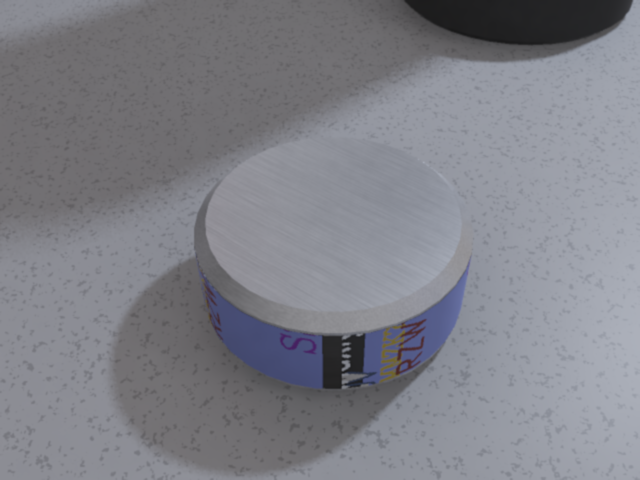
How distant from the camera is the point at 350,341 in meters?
0.192

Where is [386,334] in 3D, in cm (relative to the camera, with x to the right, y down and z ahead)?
(1.8, 2.6, 19.3)

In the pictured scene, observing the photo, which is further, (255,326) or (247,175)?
(247,175)

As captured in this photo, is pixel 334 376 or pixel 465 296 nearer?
pixel 334 376

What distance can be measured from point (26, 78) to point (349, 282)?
221 mm

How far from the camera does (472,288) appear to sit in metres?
0.241

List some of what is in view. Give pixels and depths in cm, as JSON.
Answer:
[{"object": "can", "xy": [333, 262], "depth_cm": 20.2}]

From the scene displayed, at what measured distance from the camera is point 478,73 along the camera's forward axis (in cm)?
33.6

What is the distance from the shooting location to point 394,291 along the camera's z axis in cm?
19.4

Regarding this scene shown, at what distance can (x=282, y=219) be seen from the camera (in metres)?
0.215

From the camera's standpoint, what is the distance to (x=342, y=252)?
0.205 meters

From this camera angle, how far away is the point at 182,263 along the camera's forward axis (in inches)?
9.88

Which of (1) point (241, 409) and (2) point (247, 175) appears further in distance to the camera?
(2) point (247, 175)

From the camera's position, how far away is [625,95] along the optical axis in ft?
1.057

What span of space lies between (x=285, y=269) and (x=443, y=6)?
21.0cm

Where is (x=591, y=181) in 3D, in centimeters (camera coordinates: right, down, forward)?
(10.6, -2.3, 28.0)

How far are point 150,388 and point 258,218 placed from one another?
60 millimetres

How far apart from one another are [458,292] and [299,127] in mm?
127
